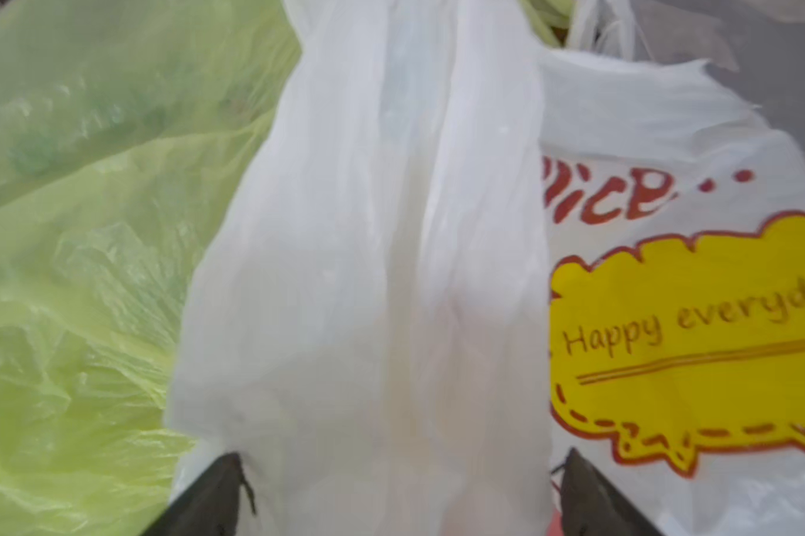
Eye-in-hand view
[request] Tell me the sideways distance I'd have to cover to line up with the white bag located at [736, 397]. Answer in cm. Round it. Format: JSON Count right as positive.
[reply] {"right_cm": 10}
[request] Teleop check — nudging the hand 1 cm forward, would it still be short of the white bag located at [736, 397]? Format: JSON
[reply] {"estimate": true}
